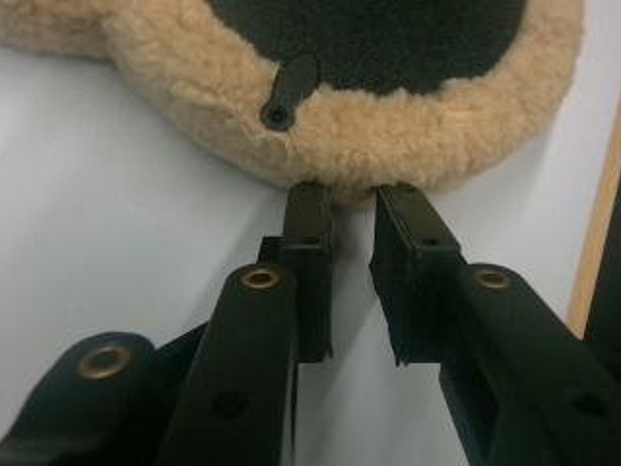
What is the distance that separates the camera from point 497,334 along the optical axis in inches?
2.45

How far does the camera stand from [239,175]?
0.11 metres

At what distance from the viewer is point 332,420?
0.11m

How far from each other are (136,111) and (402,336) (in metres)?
0.10

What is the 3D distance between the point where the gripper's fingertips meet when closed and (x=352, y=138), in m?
0.02

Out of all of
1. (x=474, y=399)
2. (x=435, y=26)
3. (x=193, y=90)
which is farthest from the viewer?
(x=435, y=26)

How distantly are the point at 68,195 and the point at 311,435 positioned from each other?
3.62 inches

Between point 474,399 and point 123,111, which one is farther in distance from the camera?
point 123,111

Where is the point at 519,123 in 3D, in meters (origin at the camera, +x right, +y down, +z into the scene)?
(0.060, -0.032, 0.119)

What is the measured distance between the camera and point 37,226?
0.11 meters

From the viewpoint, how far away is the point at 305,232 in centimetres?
8.5

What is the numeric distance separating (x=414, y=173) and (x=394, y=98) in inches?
0.85

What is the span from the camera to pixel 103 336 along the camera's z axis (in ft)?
0.21

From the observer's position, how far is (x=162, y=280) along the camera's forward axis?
11.5cm

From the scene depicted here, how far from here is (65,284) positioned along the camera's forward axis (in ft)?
0.36

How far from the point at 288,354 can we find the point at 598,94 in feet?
0.53

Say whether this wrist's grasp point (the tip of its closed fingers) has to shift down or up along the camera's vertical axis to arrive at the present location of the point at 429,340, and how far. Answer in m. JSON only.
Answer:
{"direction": "down", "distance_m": 0.026}

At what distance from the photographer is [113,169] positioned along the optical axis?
0.399ft

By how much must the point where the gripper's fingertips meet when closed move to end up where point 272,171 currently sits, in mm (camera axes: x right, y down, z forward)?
(-18, -11, 1)

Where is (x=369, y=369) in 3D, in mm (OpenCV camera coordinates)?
(16, 37, 114)

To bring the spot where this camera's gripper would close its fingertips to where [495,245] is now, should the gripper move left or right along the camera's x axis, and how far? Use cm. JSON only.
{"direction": "right", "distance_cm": 4.7}

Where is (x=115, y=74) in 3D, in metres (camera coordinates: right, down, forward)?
(-0.059, -0.048, 0.129)

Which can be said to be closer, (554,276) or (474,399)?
(474,399)

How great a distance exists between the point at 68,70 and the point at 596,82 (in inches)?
7.18

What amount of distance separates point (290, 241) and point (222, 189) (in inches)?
1.46

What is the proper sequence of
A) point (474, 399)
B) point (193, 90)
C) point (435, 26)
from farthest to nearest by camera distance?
point (435, 26) > point (193, 90) > point (474, 399)
